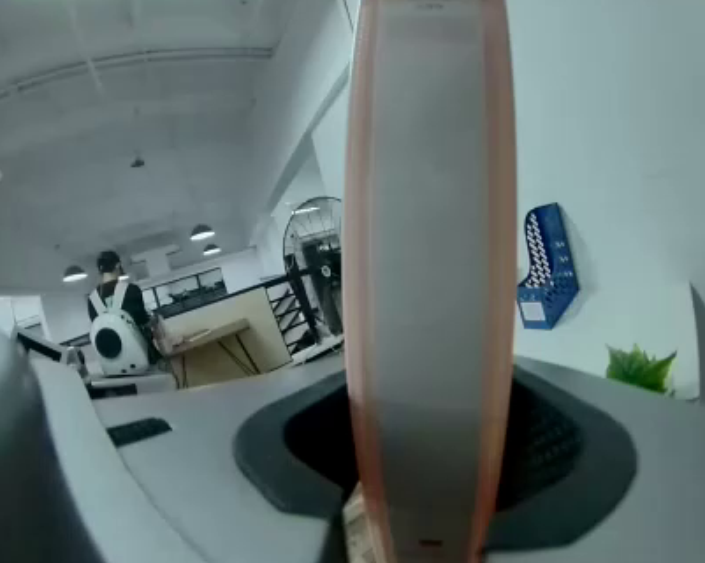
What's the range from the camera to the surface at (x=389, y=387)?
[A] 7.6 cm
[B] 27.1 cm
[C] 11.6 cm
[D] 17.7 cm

A

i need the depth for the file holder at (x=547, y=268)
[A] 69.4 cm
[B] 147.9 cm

A

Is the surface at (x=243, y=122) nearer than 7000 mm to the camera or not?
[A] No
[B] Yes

B

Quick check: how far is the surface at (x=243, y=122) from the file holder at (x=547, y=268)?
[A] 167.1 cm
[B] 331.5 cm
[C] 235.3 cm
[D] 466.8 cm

D

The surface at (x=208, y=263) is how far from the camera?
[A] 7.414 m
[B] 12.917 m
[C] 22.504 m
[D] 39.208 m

A

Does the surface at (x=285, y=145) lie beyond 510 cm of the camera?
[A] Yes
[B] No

B

